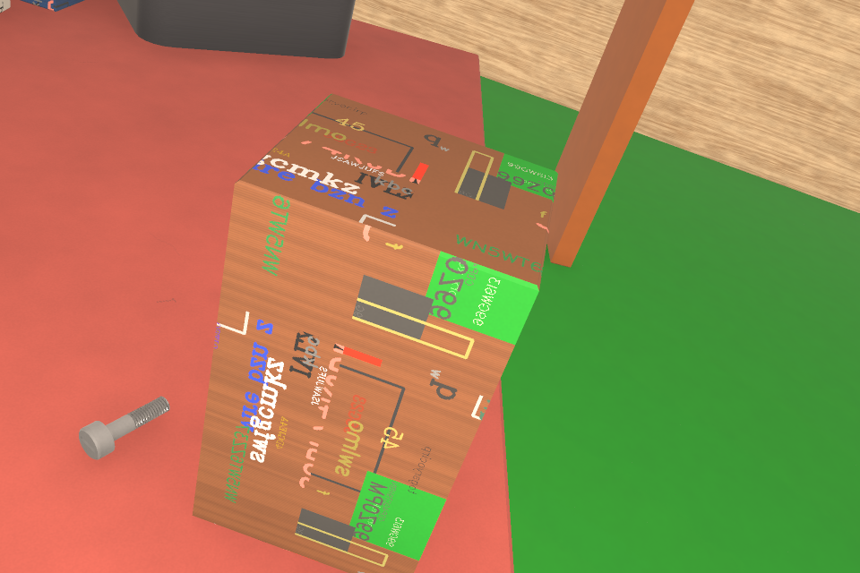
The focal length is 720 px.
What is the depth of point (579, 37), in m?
3.12
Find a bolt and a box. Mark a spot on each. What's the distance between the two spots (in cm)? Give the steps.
Bolt: pixel (106, 436), depth ≈ 22.9 cm
Box: pixel (364, 331), depth ≈ 17.2 cm
Difference in the image plane ≈ 9.5 cm
Depth difference = 22.9 - 17.2 = 5.7 cm
Total distance = √(difference in the image plane² + depth difference²) = √(9.5² + 5.7²) = 11.1 cm
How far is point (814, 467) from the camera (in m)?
1.68
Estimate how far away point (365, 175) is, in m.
0.18
